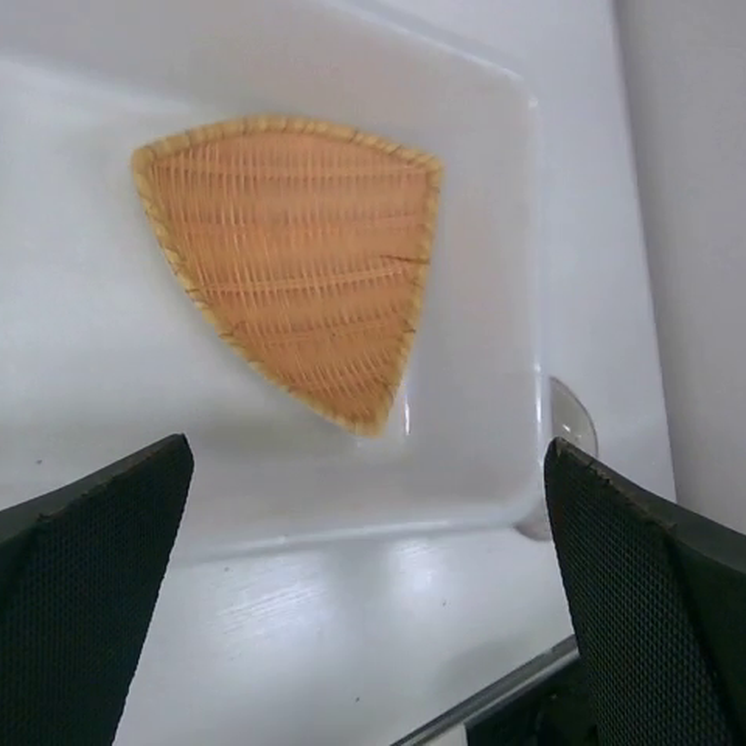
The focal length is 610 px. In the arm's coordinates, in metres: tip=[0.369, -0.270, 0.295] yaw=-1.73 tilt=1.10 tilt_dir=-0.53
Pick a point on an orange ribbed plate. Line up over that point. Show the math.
Orange ribbed plate: pixel (292, 224)
Where the gripper would land: (117, 438)
Error right in the image ~ 0.101 m
Error up in the image ~ 0.148 m
Image right, in the arm's axes = (cos(yaw), sin(yaw)) = (cos(-1.73), sin(-1.73)) = (-0.159, -0.987)
Image up, in the arm's axes = (-sin(yaw), cos(yaw)) = (0.987, -0.159)
Move = error right * image right + error up * image up = 0.101 * (-0.159, -0.987) + 0.148 * (0.987, -0.159) = (0.130, -0.123) m
Goal = tip + move = (0.369, -0.270) + (0.130, -0.123) = (0.499, -0.393) m
Distance to move = sqrt(0.130**2 + (-0.123)**2) = 0.179 m
Lined up before the move (within 0.02 m)? 0.179 >= 0.02, so no
